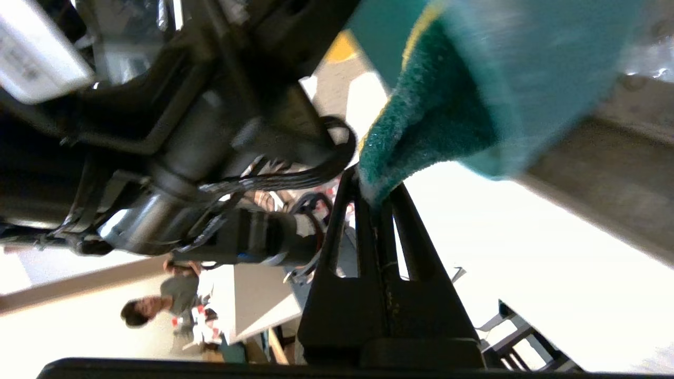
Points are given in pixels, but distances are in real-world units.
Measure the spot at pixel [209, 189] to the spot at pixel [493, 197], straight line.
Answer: 20.8 centimeters
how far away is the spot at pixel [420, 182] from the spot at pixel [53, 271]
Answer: 413.4 centimeters
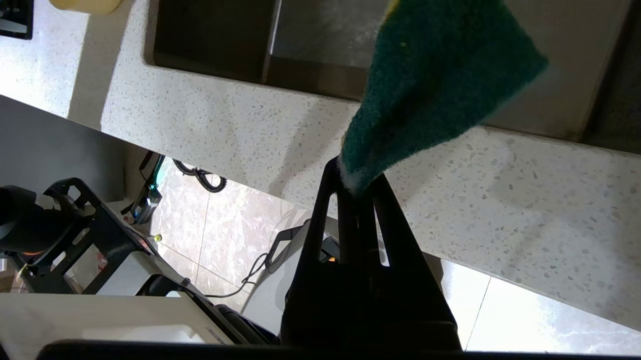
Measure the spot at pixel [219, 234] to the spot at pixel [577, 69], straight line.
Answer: 143.1 centimeters
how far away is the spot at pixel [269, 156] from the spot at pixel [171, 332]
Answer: 20.1 centimeters
